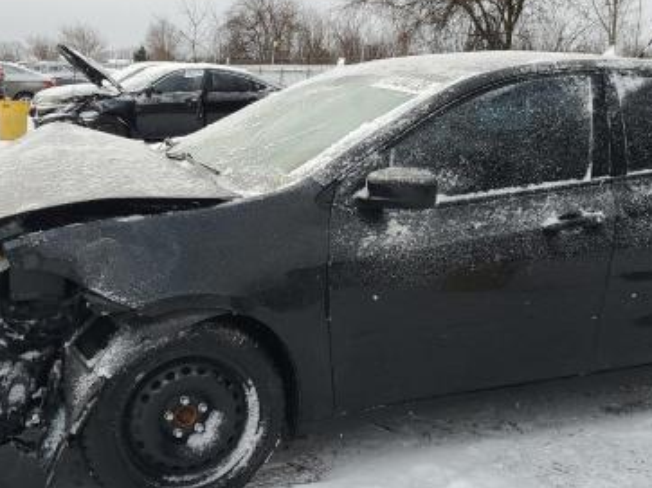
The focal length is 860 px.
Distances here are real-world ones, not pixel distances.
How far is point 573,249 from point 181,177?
1.51m

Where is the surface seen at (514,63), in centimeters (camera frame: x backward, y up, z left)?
(-346, 72, -75)

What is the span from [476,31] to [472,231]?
21.9 metres

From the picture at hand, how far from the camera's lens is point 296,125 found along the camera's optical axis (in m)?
3.60

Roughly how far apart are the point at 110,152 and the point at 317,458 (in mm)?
1454

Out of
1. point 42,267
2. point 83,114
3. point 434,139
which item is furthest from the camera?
point 83,114

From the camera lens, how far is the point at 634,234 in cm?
340

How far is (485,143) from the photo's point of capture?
327 cm

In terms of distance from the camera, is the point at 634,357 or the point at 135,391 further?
the point at 634,357

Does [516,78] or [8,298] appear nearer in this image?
[8,298]

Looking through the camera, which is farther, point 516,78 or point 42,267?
point 516,78

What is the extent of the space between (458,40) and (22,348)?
2248 centimetres

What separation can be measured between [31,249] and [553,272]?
6.13ft

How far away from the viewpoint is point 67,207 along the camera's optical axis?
2.82 m

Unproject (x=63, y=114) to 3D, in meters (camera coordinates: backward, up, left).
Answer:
(-11.97, 1.75, 3.54)

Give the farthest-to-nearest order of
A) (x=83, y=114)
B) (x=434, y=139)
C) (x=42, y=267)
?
(x=83, y=114) > (x=434, y=139) > (x=42, y=267)

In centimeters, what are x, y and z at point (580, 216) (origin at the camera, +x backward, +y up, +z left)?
(-331, 10, -98)

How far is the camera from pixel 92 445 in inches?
109

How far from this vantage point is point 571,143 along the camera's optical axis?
3.40 m

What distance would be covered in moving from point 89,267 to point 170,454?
0.69 metres

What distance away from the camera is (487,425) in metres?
3.61

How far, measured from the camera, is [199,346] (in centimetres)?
282

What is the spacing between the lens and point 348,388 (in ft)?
10.1
